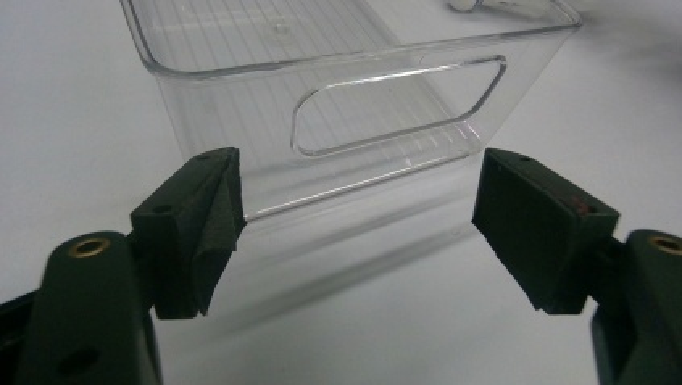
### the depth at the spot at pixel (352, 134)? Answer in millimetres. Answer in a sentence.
Its depth is about 189 millimeters.

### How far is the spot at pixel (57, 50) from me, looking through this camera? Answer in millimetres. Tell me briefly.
Approximately 188 millimeters.

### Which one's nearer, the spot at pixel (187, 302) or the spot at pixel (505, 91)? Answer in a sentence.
The spot at pixel (187, 302) is nearer the lens.

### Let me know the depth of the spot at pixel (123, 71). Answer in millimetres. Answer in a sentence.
It's roughly 188 millimeters from the lens.

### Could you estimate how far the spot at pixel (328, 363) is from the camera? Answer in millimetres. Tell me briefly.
Approximately 127 millimeters.

